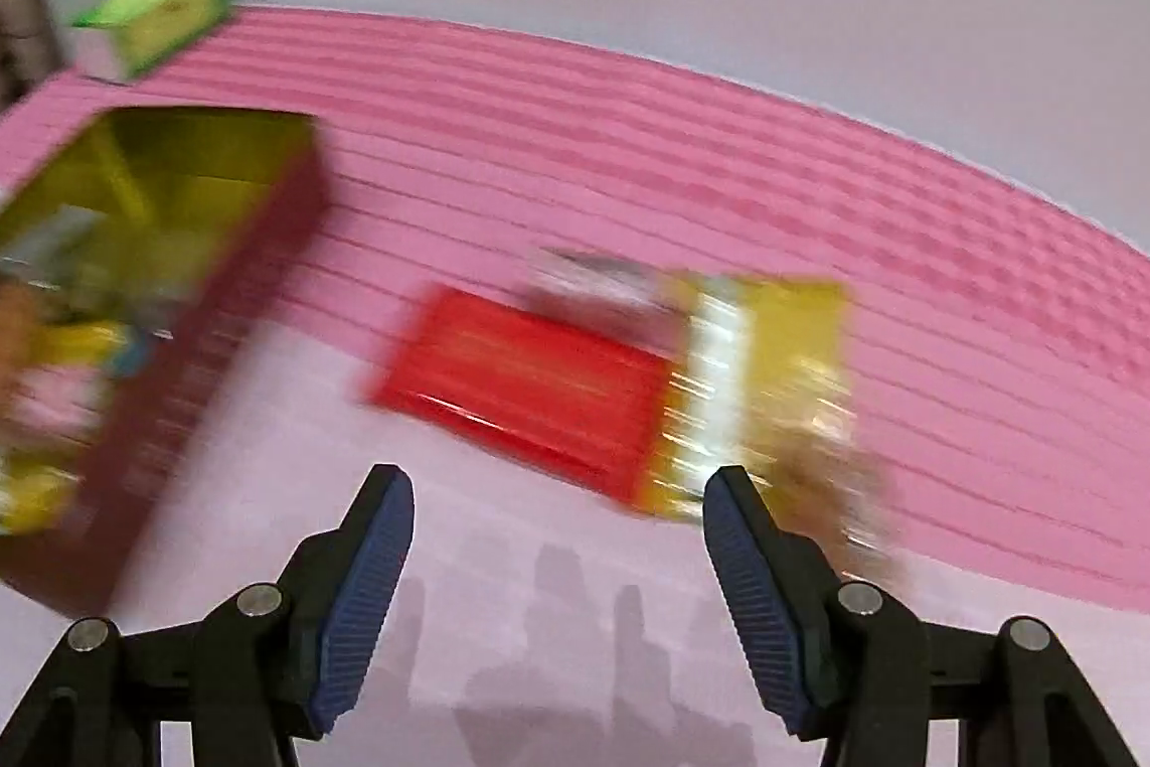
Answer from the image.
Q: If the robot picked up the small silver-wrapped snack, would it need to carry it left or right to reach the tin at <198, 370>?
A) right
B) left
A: B
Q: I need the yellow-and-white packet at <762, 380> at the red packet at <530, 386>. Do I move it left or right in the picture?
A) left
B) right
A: A
